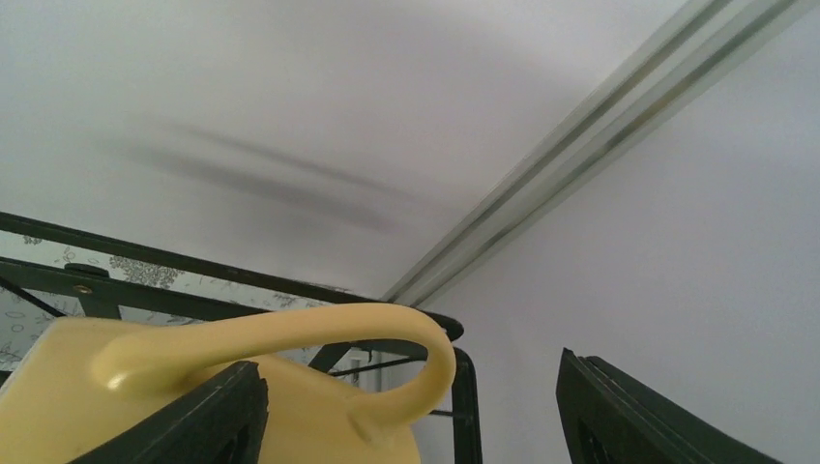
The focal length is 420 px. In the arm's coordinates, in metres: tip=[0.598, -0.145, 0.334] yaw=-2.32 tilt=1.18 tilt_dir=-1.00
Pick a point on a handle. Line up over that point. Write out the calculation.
Handle: at (146, 362)
Spot straight below the gripper: (361, 418)
Offset right in the picture ≈ -0.057 m
Offset up in the picture ≈ 0.002 m
Picture right, in the arm's axes = (cos(yaw), sin(yaw)) = (cos(-2.32), sin(-2.32)) = (-0.681, -0.732)
Picture up, in the arm's axes = (-sin(yaw), cos(yaw)) = (0.732, -0.681)
Move = offset right · picture right + offset up · picture up = -0.057 · (-0.681, -0.732) + 0.002 · (0.732, -0.681) = (0.040, 0.040) m
New position = tip + move = (0.598, -0.145) + (0.040, 0.040) = (0.638, -0.105) m
Length of the move = √(0.040² + 0.040²) = 0.057 m
Already lined up (within 0.02 m)? 0.057 ≥ 0.02, so no
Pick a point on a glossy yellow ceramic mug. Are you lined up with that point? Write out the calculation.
Glossy yellow ceramic mug: at (106, 369)
Spot straight below the gripper: (361, 418)
Offset right in the picture ≈ -0.064 m
Offset up in the picture ≈ 0.000 m
Picture right, in the arm's axes = (cos(yaw), sin(yaw)) = (cos(-2.32), sin(-2.32)) = (-0.681, -0.732)
Picture up, in the arm's axes = (-sin(yaw), cos(yaw)) = (0.732, -0.681)
Move = offset right · picture right + offset up · picture up = -0.064 · (-0.681, -0.732) + 0.000 · (0.732, -0.681) = (0.044, 0.047) m
New position = tip + move = (0.598, -0.145) + (0.044, 0.047) = (0.642, -0.098) m
Length of the move = √(0.044² + 0.047²) = 0.064 m
Lined up (within 0.02 m)? 0.064 ≥ 0.02, so no
